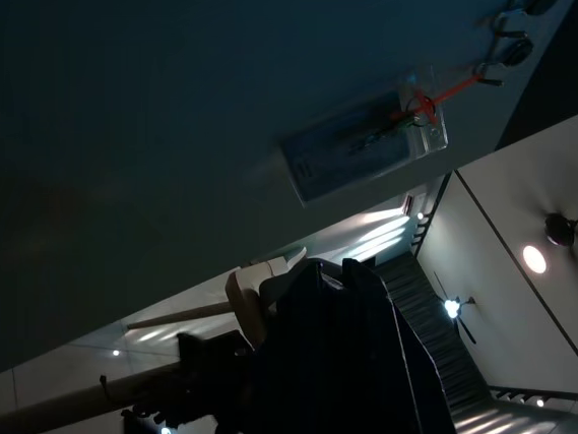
Query: Estimate the distance between the camera and the spot at 380,72.
Result: approx. 24.9 centimetres
Query: Distance, the spot at 55,400 to the spot at 476,24?
Result: approx. 99.7 centimetres
Query: Camera distance of the spot at 307,66?
Result: approx. 22.0 centimetres
Query: For the log: distance between the spot at 380,72 and the spot at 389,107?
Result: approx. 2.6 centimetres
